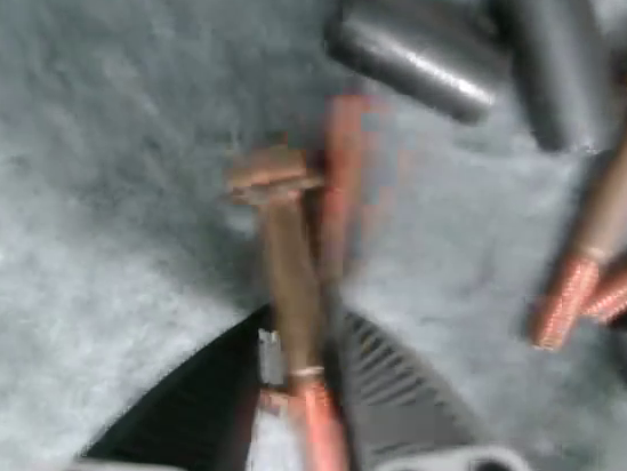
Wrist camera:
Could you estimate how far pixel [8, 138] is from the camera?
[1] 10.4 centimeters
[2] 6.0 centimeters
1
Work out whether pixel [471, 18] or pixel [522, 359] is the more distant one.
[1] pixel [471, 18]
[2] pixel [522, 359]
2
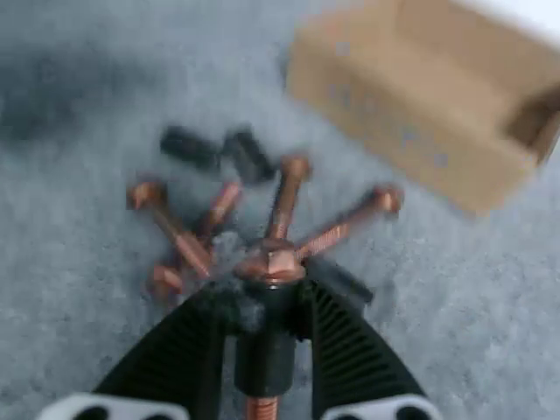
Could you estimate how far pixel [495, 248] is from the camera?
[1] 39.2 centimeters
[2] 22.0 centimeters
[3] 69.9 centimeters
2
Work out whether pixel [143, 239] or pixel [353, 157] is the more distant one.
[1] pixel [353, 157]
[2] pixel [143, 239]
1
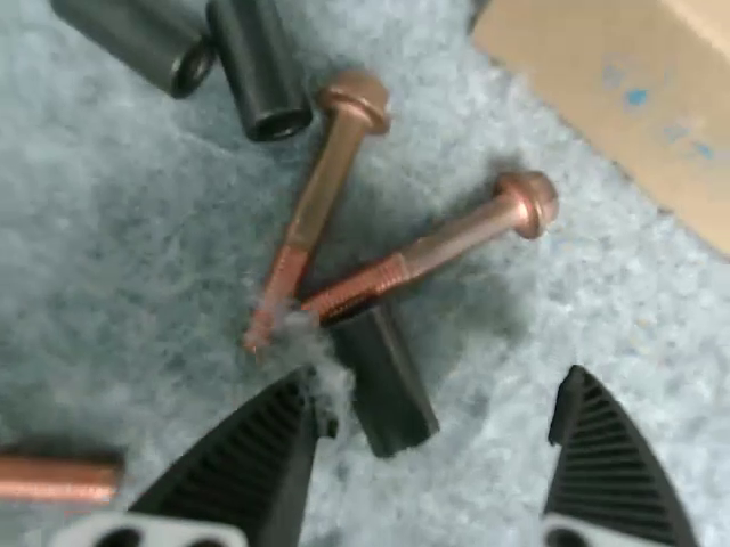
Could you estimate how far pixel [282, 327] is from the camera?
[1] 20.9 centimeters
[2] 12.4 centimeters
2
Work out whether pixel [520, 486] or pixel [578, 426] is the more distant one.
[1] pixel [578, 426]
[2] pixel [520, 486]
2
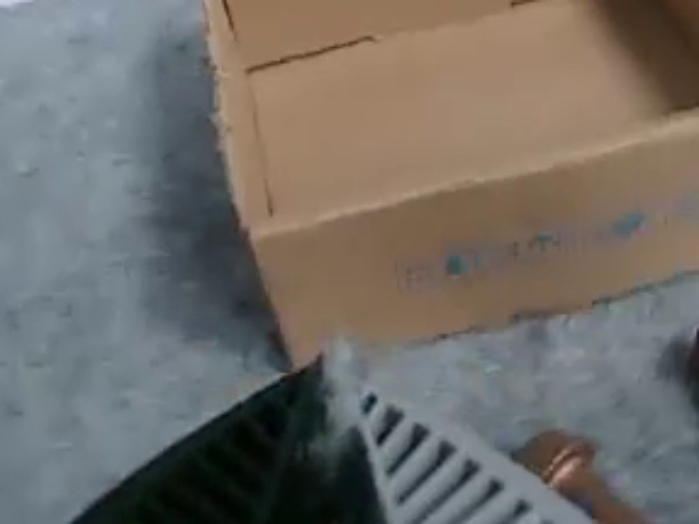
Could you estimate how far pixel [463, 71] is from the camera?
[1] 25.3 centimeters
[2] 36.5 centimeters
2
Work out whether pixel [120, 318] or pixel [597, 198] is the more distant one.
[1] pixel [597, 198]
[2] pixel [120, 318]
2
